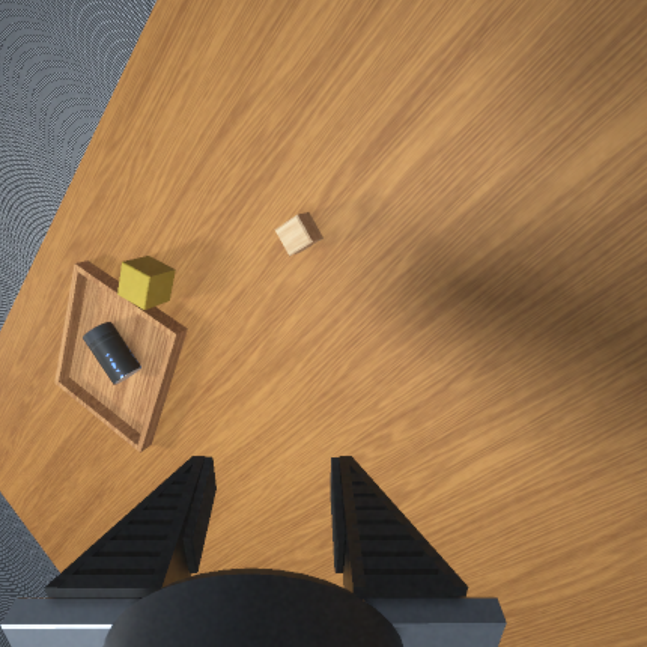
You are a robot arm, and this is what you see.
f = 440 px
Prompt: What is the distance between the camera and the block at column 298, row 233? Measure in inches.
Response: Looks like 13.1 inches.

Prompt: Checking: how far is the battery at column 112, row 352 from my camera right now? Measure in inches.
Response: 18.0 inches or so.

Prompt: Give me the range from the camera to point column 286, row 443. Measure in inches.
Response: Depth: 17.1 inches.

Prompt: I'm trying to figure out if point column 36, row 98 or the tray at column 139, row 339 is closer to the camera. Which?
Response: The closer one is the tray at column 139, row 339.

